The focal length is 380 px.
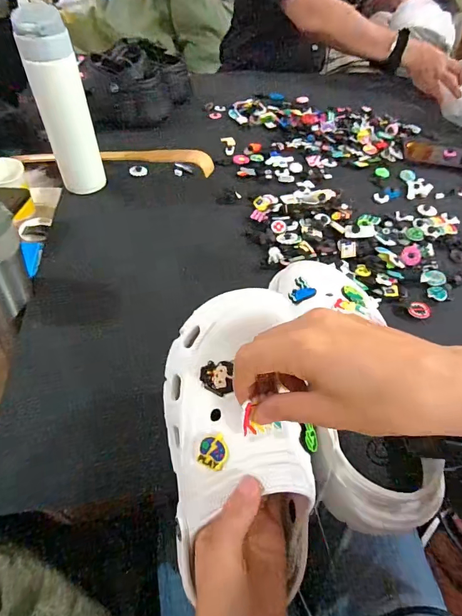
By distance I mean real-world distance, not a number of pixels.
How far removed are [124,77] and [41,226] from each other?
1.063 ft

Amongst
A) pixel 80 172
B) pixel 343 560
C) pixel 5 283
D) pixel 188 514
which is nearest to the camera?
pixel 188 514

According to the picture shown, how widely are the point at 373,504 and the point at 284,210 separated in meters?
0.422

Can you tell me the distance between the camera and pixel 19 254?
0.421 meters

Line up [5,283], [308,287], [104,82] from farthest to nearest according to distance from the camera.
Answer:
[104,82], [5,283], [308,287]

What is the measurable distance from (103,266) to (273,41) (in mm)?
967

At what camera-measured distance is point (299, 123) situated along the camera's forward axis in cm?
76.5

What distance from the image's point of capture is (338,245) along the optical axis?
21.06 inches

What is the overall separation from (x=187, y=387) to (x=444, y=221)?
505 mm

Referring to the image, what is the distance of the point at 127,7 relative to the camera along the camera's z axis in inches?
63.85

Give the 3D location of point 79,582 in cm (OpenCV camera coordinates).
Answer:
(-19.0, 34.5, 48.1)

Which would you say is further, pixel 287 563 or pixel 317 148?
pixel 317 148

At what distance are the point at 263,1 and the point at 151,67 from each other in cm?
57.2

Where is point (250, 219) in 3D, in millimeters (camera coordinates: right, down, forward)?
(28, -131, 564)

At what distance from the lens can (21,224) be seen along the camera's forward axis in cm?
58.4

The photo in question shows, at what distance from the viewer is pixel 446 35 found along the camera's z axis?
104.6 cm

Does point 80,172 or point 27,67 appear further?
point 80,172

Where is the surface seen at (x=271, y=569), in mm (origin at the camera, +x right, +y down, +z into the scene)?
(28, 182, 267)

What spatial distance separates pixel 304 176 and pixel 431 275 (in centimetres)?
27.7

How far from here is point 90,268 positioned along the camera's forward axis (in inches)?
20.69

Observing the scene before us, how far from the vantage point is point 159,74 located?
0.729m

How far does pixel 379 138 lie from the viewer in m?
0.741

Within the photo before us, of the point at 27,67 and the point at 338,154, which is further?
the point at 338,154
